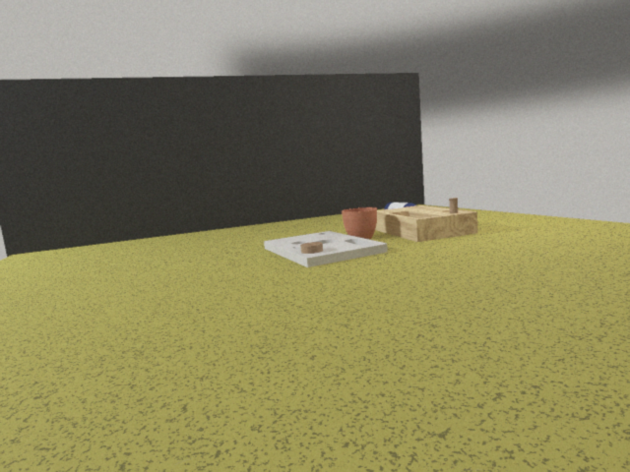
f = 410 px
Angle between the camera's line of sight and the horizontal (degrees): 9 degrees
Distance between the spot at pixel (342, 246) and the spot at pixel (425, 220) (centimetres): 17 centimetres
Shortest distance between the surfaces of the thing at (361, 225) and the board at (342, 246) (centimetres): 1 centimetre
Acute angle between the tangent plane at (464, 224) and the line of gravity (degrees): 0 degrees
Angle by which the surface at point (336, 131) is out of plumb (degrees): 0 degrees
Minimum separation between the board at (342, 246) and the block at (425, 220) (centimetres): 9 centimetres
